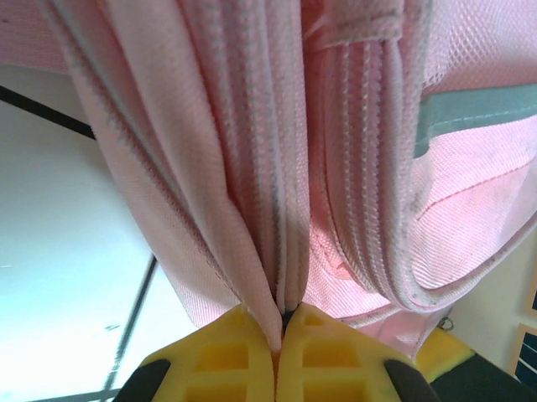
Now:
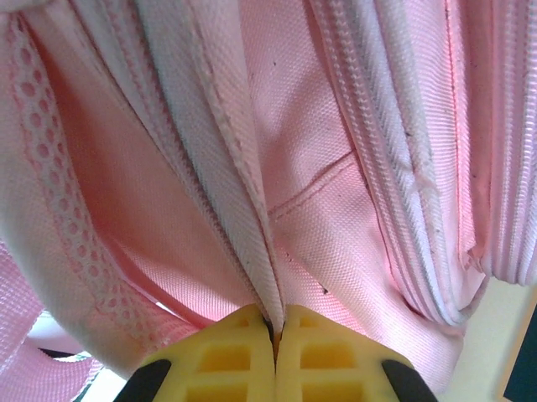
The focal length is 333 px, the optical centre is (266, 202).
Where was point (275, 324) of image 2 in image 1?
moved
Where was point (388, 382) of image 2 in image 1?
on the gripper
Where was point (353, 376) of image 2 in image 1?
on the gripper
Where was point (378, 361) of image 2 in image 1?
on the gripper
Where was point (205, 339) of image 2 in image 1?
on the gripper
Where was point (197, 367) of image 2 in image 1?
on the gripper
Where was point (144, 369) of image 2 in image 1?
on the gripper
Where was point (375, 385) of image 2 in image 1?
on the gripper
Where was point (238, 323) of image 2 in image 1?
on the gripper
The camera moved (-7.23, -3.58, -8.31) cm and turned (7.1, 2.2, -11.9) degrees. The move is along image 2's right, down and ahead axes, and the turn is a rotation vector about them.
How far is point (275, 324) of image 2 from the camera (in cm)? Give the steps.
Same point in image 1: it moved, so can't triangulate
Depth by eye ≈ 7.7 cm
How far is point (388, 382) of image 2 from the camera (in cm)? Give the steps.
Same point in image 1: it moves with the camera, so can't triangulate
Depth by eye ≈ 5.7 cm
